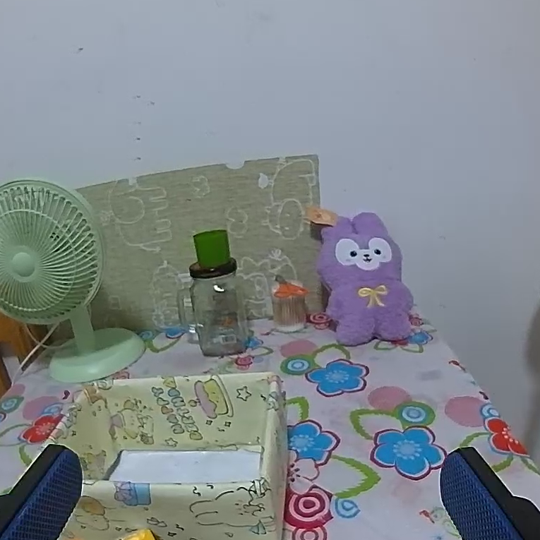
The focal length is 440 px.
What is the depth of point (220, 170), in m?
0.70
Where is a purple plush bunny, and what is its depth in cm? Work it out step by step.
Position in the image: (359, 261)
Endpoints: (328, 287), (401, 271)
Size in pixels = sqrt((401 - 328)^2 + (287 - 271)^2) = 75 px
True size ≈ 12.0 cm
Distance from the camera = focal length * true size / size in pixels = 440 * 12.0 / 75 = 70.4 cm
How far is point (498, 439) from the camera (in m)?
0.40
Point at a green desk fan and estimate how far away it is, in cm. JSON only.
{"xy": [34, 246], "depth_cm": 51.8}
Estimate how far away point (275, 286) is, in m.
0.71
